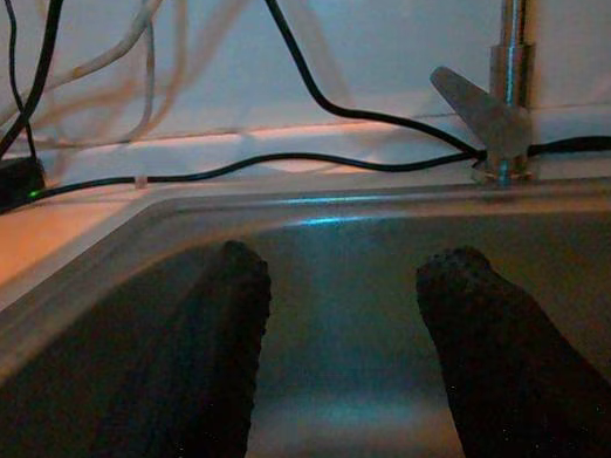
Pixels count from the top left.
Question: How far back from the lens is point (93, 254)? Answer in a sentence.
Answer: From the viewpoint of this photo, point (93, 254) is 11.1 in away.

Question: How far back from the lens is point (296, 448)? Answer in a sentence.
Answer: From the viewpoint of this photo, point (296, 448) is 13.0 in away.

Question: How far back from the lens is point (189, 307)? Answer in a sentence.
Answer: From the viewpoint of this photo, point (189, 307) is 3.0 in away.

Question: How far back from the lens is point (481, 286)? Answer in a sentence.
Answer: From the viewpoint of this photo, point (481, 286) is 3.2 in away.

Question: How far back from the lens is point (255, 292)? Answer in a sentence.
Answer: From the viewpoint of this photo, point (255, 292) is 3.4 in away.

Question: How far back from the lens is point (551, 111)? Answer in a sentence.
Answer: From the viewpoint of this photo, point (551, 111) is 13.2 in away.

